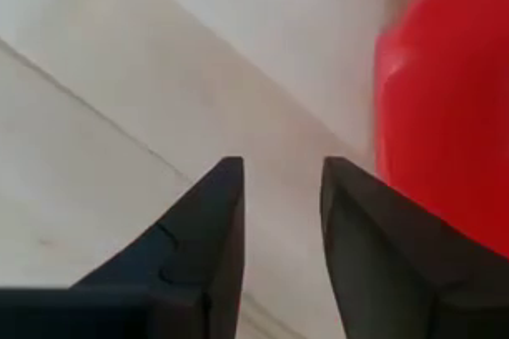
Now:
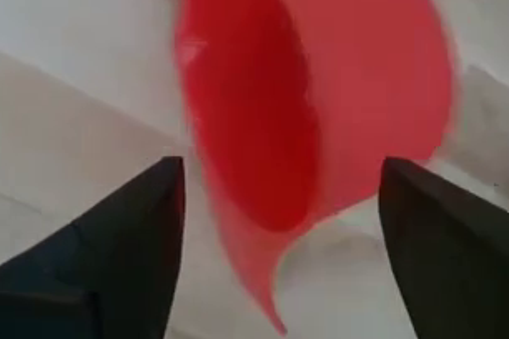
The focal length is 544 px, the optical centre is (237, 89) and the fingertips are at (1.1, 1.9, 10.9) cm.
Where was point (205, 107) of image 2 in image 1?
[397, 127]
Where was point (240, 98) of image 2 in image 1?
[442, 127]
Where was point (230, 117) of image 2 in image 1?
[426, 145]
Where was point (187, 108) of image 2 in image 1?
[377, 126]
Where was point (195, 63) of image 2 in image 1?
[397, 77]
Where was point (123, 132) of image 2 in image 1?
[305, 132]
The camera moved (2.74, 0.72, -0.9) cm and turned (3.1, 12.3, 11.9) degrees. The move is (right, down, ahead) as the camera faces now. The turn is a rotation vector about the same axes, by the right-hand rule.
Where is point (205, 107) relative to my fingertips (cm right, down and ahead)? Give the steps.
Same point in image 1: (397, 127)
Lens distortion: small
Without the rotation = (397, 127) rotated by (-3.1, -12.3, -11.9) degrees = (284, 134)
Parallax in x = 284 − 205 = 79 px
Pixels from centre = 284 − 237 = 47 px
Depth = (focal length × move right − pixels from centre × move ahead) / parallax = (544 × 2.74 − 47 × (-0.9)) / 79 = (1490.56 − (-42.3)) / 79 = 1532.86 / 79 = 19.4 cm
Right of the camera = (x − centre x) × depth / focal length = (205 − 237) × 19.4 / 544 = -1.1 cm
Down from the camera = (y − centre y) × depth / focal length = (107 − 89) × 19.4 / 544 = 0.6 cm
From the fingertips = (right, down, depth) − fingertips = (-1.1, 0.6, 19.4) − (1.1, 1.9, 10.9) = (-2.2, -1.3, 8.5) cm
Would the fingertips close on that exact spot? no
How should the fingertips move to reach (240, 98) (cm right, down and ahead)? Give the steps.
Same point in image 1: (442, 127)
Lens distortion: small
Without the rotation = (442, 127) rotated by (-3.1, -12.3, -11.9) degrees = (324, 124)
Parallax in x = 324 − 240 = 84 px
Pixels from centre = 324 − 237 = 87 px
Depth = (focal length × move right − pixels from centre × move ahead) / parallax = (544 × 2.74 − 87 × (-0.9)) / 84 = (1490.56 − (-78.3)) / 84 = 1568.86 / 84 = 18.7 cm
Right of the camera = (x − centre x) × depth / focal length = (240 − 237) × 18.7 / 544 = 0.1 cm
Down from the camera = (y − centre y) × depth / focal length = (98 − 89) × 18.7 / 544 = 0.3 cm
From the fingertips = (right, down, depth) − fingertips = (0.1, 0.3, 18.7) − (1.1, 1.9, 10.9) = (-1.0, -1.6, 7.8) cm
Would the fingertips close on that exact spot? no
